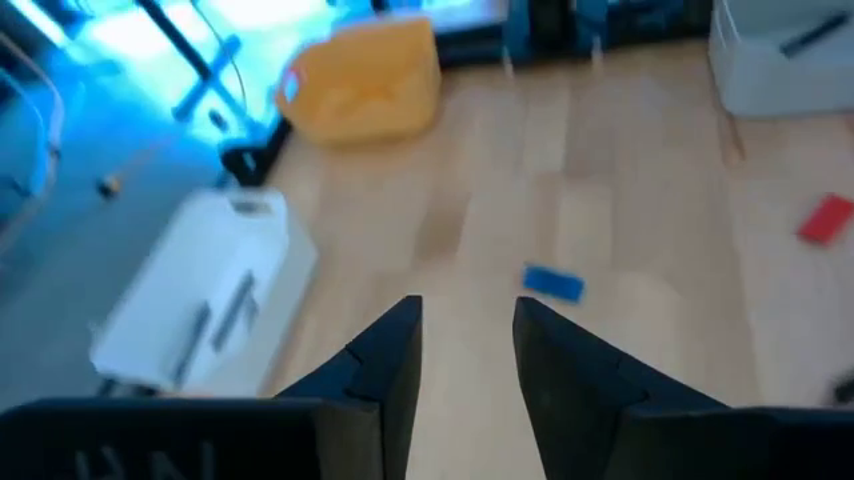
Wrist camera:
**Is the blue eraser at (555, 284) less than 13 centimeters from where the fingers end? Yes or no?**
no

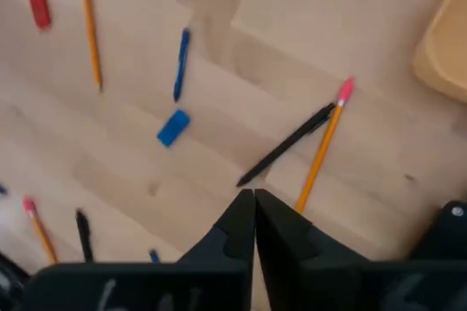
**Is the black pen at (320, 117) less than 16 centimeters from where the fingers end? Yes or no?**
no

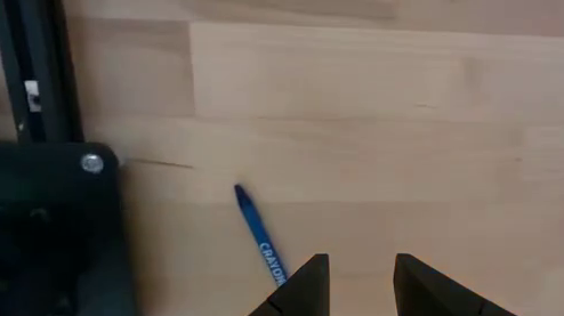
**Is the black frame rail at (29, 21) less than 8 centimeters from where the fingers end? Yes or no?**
no

